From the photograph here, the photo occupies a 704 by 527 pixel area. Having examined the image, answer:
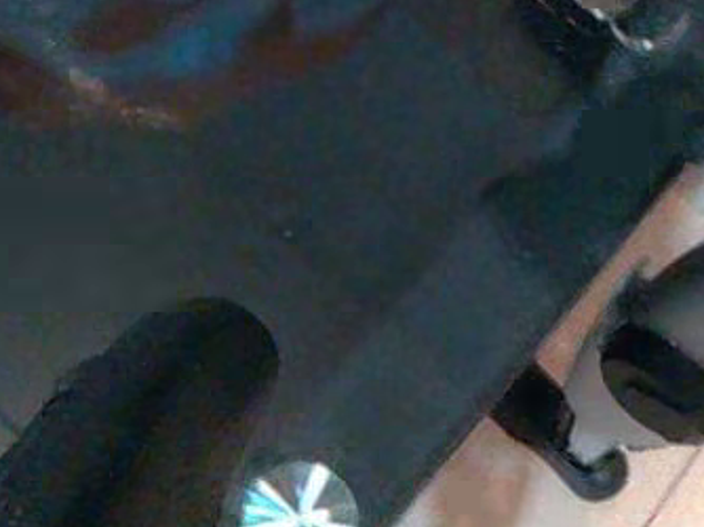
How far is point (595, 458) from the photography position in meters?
0.76

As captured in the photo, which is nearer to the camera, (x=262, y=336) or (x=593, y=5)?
(x=262, y=336)

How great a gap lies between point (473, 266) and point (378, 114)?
0.172 feet

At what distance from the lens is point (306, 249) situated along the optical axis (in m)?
0.24

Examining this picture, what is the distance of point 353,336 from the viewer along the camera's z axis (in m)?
0.24

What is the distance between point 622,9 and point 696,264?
21.6 centimetres

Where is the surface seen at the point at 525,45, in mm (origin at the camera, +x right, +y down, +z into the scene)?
(53, -67, 260)

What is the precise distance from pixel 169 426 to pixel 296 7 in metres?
0.20

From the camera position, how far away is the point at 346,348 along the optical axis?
0.24 metres

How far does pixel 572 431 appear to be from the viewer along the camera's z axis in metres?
0.75

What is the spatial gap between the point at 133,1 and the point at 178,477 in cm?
20.8

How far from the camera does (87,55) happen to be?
0.25 meters

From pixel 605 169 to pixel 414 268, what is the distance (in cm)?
6.6

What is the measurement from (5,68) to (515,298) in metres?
0.16

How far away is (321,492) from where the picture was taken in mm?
228

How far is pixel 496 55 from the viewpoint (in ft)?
0.85

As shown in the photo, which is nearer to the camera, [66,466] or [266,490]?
[66,466]

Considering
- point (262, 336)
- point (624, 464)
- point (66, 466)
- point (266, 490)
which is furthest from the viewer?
point (624, 464)

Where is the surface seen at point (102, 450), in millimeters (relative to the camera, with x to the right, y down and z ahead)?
(-19, 15, 70)

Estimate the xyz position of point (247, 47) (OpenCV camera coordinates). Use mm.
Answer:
(-30, -63, 256)

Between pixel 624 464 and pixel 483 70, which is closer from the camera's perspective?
pixel 483 70

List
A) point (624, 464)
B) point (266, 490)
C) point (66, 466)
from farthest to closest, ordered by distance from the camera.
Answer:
point (624, 464)
point (266, 490)
point (66, 466)

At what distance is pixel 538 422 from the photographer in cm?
75.9
